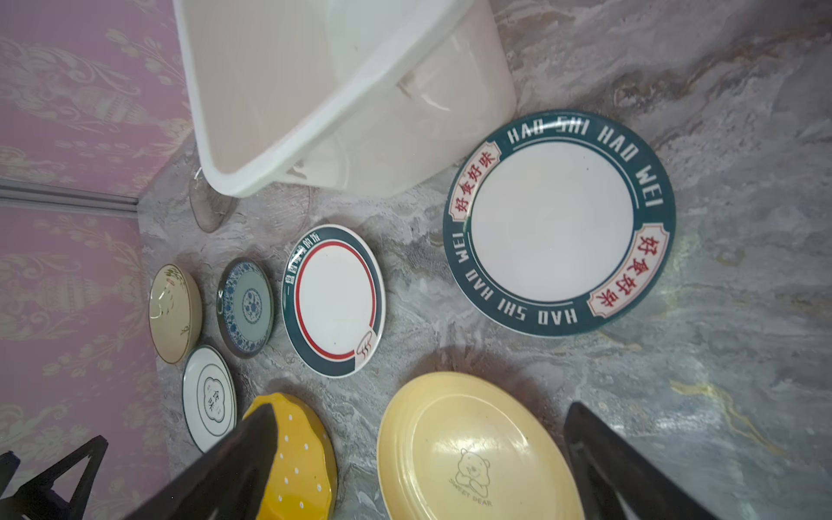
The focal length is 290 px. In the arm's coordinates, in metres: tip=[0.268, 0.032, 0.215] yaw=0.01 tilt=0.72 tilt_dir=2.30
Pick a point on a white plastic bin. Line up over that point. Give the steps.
White plastic bin: at (342, 94)
Where the gripper would land: (522, 325)
Gap right in the picture ≈ -0.055 m
Gap up in the picture ≈ 0.129 m
Picture right, in the arm's axes = (cos(yaw), sin(yaw)) = (cos(0.01), sin(0.01)) = (1.000, 0.010)
Picture up, in the arm's axes = (-sin(yaw), cos(yaw)) = (-0.010, 1.000)
Move = gap right · picture right + gap up · picture up = -0.055 · (1.000, 0.010) + 0.129 · (-0.010, 1.000) = (-0.056, 0.128) m
Goal = tip + move = (0.268, 0.032) + (-0.056, 0.128) = (0.212, 0.160) m
Distance to move = √((-0.056)² + 0.128²) = 0.140 m
Lined up before moving (within 0.02 m)? 0.140 ≥ 0.02, so no
